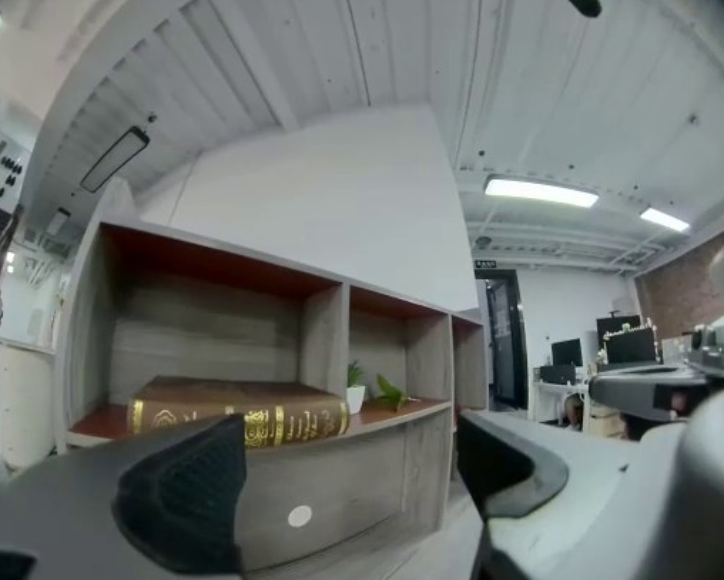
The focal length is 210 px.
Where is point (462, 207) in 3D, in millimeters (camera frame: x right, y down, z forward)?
(1154, -962, 2319)

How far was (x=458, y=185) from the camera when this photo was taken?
1.891 metres

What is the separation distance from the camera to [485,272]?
11.491ft

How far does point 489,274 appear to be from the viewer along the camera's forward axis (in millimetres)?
3484

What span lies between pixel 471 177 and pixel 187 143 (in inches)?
104.66

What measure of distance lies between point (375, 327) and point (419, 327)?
12.4cm

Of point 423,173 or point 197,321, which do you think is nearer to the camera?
point 197,321

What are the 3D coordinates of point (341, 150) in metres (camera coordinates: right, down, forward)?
(-0.116, -0.858, 1.205)

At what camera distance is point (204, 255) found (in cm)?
21.5

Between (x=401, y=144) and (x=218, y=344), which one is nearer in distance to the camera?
(x=218, y=344)

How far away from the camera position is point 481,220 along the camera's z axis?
2.489 metres

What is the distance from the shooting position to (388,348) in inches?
20.64

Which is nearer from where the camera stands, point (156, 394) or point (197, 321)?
point (156, 394)

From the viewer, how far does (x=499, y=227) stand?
245.9cm

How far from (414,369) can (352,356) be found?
0.187 metres

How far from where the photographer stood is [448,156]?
176.2 centimetres

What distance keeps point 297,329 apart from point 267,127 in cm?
188.2

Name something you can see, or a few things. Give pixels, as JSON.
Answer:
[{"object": "book", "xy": [245, 413]}]
